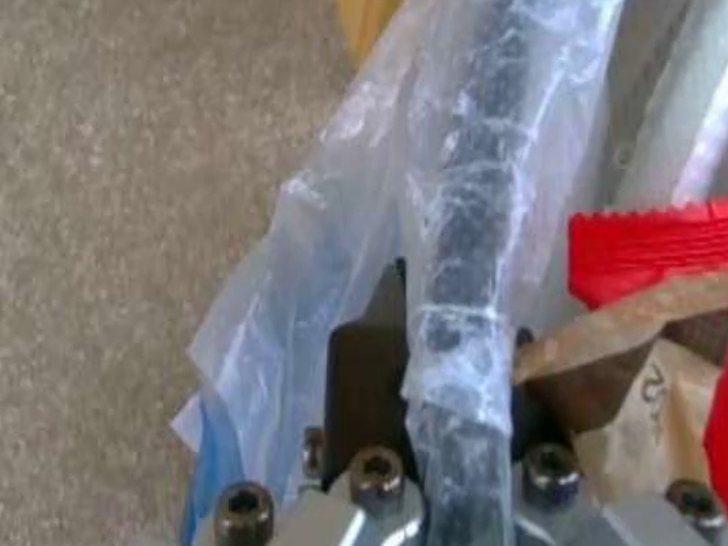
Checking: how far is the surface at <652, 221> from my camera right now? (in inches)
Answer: 4.3 inches
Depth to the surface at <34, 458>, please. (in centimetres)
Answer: 32.6 centimetres
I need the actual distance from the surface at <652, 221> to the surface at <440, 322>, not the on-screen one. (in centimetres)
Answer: 3.8 centimetres
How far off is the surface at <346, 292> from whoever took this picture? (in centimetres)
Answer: 15.2 centimetres
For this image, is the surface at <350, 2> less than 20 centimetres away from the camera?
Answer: no
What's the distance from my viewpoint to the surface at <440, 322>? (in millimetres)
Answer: 100 millimetres
